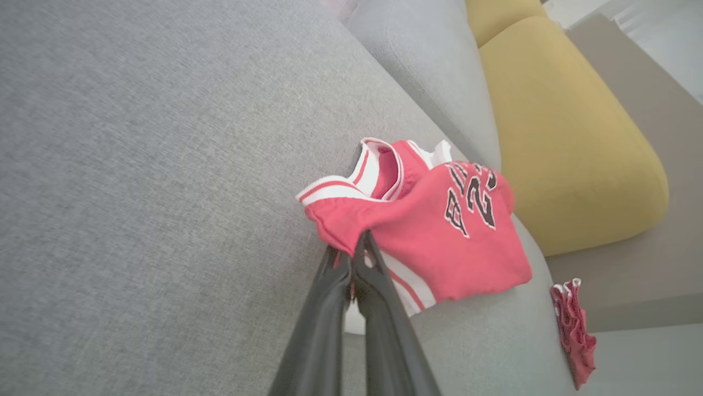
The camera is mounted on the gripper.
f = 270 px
**Question:** Tell me the distance between the surface at x=528, y=335 and the surface at x=495, y=120.
a) 51.8 centimetres
b) 31.0 centimetres
c) 86.8 centimetres
**Answer:** c) 86.8 centimetres

**Question:** If you measured from the camera, would the surface at x=344, y=98 or the surface at x=360, y=76 be closer?
a) the surface at x=344, y=98
b) the surface at x=360, y=76
**Answer:** a) the surface at x=344, y=98

**Question:** In terms of distance from the camera, does the surface at x=269, y=25 exceed the surface at x=535, y=218?
a) No
b) Yes
**Answer:** a) No

**Question:** Please identify which of the surface at x=495, y=120 and the surface at x=528, y=335 is nearest the camera.
a) the surface at x=495, y=120
b) the surface at x=528, y=335
**Answer:** b) the surface at x=528, y=335

**Question:** Work out how far the surface at x=320, y=61 is from the camera's viewpoint.
a) 60.6 centimetres
b) 27.9 centimetres
**Answer:** b) 27.9 centimetres

**Question:** Determine the distance from the surface at x=535, y=218 to the surface at x=320, y=61.
a) 18.4 centimetres
b) 37.8 centimetres
c) 77.8 centimetres
**Answer:** c) 77.8 centimetres

**Question:** Please determine how far apart the surface at x=344, y=98 and the surface at x=269, y=25 are.
a) 16.6 centimetres
b) 50.2 centimetres
c) 28.9 centimetres
d) 9.6 centimetres
**Answer:** d) 9.6 centimetres

